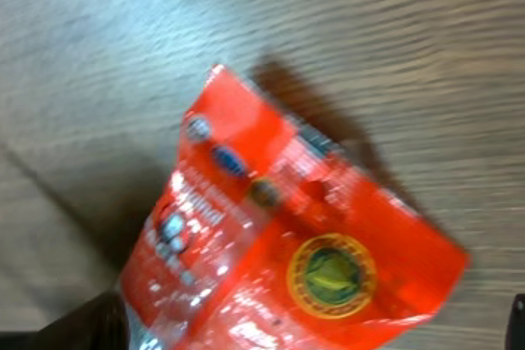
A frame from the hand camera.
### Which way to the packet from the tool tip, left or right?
left

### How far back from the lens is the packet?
166 mm

